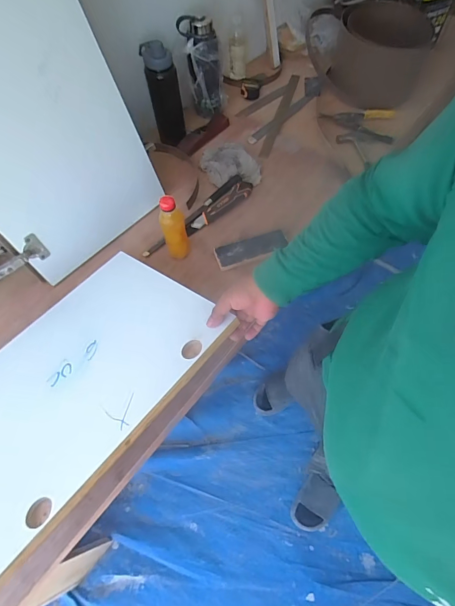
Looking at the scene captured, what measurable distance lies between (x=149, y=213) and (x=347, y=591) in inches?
48.21

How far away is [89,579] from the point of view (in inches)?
45.72

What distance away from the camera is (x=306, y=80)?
1175mm

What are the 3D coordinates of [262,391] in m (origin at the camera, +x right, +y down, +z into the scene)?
(0.140, 0.320, 1.358)

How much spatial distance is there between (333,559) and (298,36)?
5.643ft

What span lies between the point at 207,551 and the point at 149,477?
28.8cm

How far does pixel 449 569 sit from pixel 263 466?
1091mm

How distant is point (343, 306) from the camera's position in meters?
1.462

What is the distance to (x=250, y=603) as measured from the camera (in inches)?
43.71

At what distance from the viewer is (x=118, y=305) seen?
728mm

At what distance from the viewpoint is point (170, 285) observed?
725 millimetres

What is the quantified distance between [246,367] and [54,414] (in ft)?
2.820

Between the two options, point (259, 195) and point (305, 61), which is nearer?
point (259, 195)

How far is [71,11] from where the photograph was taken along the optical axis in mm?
638

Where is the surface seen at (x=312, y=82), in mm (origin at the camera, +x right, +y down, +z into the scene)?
(292, -756, 1162)

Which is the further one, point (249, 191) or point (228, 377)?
point (228, 377)

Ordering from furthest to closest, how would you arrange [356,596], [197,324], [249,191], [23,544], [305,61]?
[305,61]
[356,596]
[249,191]
[197,324]
[23,544]

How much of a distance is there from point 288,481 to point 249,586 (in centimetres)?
30.1

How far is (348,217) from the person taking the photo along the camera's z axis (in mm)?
422

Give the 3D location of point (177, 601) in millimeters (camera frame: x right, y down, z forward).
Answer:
(-134, 864, 1131)

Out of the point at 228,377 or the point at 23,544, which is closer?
the point at 23,544

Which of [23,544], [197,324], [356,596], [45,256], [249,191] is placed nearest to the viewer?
[23,544]

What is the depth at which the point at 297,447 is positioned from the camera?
1.276 metres
